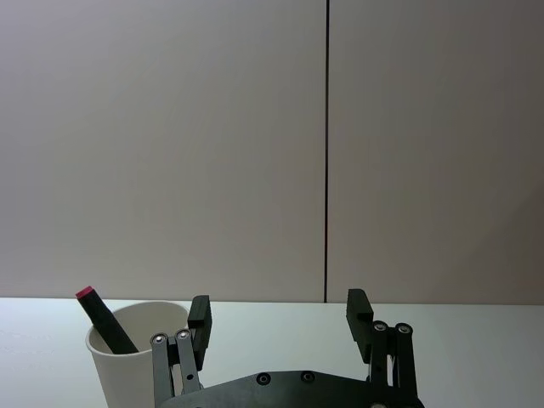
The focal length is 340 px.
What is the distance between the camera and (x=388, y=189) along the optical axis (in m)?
0.487

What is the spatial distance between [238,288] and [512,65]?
49.9cm

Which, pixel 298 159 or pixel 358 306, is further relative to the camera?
pixel 298 159

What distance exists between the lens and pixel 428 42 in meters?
0.432

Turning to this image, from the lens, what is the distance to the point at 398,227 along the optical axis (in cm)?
50.0

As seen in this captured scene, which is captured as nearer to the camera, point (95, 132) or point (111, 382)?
point (111, 382)

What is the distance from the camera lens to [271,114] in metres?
0.478

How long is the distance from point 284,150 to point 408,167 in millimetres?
179

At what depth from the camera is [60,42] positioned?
47.7 cm

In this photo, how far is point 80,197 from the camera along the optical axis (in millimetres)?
536

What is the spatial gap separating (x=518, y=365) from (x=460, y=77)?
37.3 centimetres

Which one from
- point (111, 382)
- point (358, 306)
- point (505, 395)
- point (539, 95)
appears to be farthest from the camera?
point (539, 95)

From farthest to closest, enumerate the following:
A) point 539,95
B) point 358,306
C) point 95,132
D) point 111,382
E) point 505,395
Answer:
point 95,132
point 539,95
point 505,395
point 111,382
point 358,306

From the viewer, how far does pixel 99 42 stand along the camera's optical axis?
1.554 feet

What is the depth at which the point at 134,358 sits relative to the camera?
0.250m

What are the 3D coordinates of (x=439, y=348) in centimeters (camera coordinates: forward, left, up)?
(43.9, -22.4, -19.1)

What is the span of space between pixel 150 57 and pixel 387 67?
1.082 ft

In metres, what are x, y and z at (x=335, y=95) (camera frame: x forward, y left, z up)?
(0.463, -0.091, 0.151)

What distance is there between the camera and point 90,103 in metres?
0.496

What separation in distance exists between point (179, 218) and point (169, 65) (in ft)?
0.750

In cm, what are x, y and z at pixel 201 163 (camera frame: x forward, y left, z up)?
(50.5, 10.2, 6.1)

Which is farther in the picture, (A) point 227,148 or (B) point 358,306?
(A) point 227,148

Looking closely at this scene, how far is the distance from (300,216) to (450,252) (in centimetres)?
23.3
